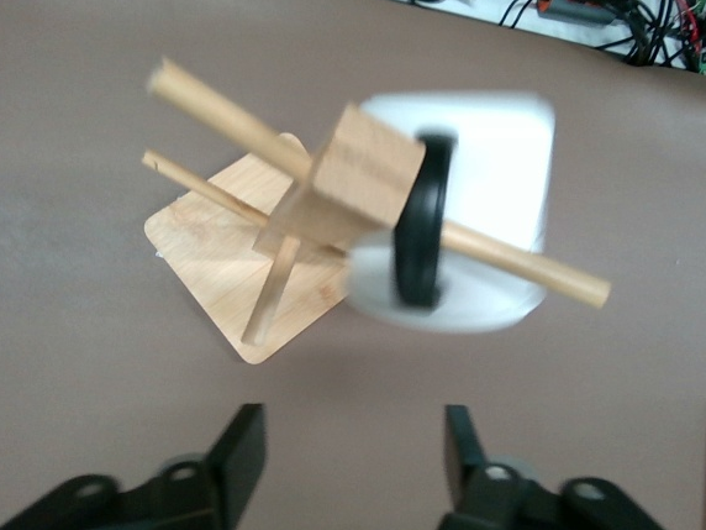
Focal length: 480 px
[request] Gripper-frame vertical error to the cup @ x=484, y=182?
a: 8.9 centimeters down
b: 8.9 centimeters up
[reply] b
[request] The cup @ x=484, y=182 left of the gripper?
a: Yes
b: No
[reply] b
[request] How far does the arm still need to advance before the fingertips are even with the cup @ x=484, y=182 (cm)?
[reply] 1.0 centimeters
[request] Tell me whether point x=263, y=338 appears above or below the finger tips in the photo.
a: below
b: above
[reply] b
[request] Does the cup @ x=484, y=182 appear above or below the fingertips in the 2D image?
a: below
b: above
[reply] b
